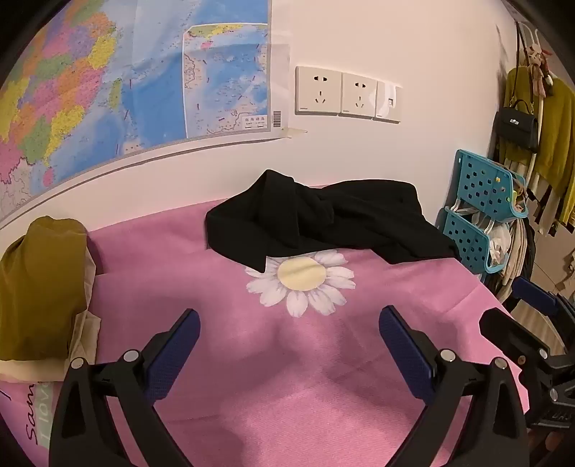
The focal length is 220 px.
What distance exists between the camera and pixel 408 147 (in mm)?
456

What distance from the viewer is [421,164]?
0.508 metres

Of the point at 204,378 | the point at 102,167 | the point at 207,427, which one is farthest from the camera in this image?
the point at 102,167

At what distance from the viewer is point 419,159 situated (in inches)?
19.42

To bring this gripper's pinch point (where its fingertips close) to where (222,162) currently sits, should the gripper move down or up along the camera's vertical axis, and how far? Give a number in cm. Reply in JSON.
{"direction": "up", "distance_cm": 16.6}

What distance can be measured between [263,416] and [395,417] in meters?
0.139

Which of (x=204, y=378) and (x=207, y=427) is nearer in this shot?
(x=207, y=427)

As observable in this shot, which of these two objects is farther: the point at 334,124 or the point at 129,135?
the point at 334,124

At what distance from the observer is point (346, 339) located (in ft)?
0.811

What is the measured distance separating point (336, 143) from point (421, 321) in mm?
343

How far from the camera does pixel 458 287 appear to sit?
28.7 centimetres

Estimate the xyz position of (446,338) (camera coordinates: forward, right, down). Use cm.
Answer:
(22.4, 22.3, 13.1)

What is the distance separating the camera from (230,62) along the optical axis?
0.237 metres

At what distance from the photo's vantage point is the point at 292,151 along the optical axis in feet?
1.214

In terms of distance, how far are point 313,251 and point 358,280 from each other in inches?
3.65

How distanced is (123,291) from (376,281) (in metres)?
0.410

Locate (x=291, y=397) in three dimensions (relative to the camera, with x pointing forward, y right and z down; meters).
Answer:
(0.191, 0.008, 0.160)

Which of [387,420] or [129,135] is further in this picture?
[129,135]

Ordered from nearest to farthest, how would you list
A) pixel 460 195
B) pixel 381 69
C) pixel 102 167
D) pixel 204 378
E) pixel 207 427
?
pixel 207 427 < pixel 204 378 < pixel 102 167 < pixel 381 69 < pixel 460 195

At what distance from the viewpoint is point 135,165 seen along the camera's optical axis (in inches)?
10.70

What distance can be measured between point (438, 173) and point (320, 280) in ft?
1.878

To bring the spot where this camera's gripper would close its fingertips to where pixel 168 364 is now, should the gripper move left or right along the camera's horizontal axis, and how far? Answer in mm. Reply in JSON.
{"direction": "left", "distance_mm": 47}

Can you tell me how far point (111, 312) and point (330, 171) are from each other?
1.548ft

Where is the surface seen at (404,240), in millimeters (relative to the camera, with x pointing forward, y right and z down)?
(344, 209, -7)

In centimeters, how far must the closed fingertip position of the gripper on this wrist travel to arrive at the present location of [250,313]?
16.7

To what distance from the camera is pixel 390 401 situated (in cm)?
17.6

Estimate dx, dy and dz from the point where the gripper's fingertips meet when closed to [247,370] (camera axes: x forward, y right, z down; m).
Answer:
(0.086, -0.041, 0.106)
